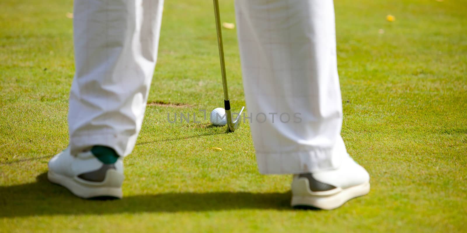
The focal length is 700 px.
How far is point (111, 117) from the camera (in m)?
1.606
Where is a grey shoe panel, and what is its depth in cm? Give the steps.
Pixel: (97, 173)
Endpoints: (83, 179), (115, 166)
Span in pixels = √((115 − 83)² + (179 − 166)²) = 35 px
Actual span ≈ 7.9 cm
Distance from the camera = focal length × actual span / span in pixels = 700 × 7.9 / 35 = 158.0 cm
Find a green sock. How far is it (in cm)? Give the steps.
Pixel: (104, 154)
Endpoints: (91, 148), (118, 159)
Span in pixels = √((118 − 91)² + (159 − 148)²) = 29 px
Actual span ≈ 6.7 cm
Distance from the camera = focal length × actual span / span in pixels = 700 × 6.7 / 29 = 161.7 cm
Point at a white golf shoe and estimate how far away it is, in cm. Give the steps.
Pixel: (330, 186)
Endpoints: (292, 196), (369, 177)
Span in pixels = √((369 − 292)² + (196 − 177)²) = 79 px
Actual span ≈ 18.6 cm
Distance from the camera = focal length × actual span / span in pixels = 700 × 18.6 / 79 = 164.8 cm
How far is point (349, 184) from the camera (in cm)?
166.4
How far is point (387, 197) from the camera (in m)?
1.701
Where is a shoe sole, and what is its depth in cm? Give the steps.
Pixel: (330, 198)
Endpoints: (291, 205), (369, 190)
Span in pixels = √((369 − 291)² + (205 − 190)²) = 79 px
Actual span ≈ 18.4 cm
Distance from the camera = focal length × actual span / span in pixels = 700 × 18.4 / 79 = 163.0 cm
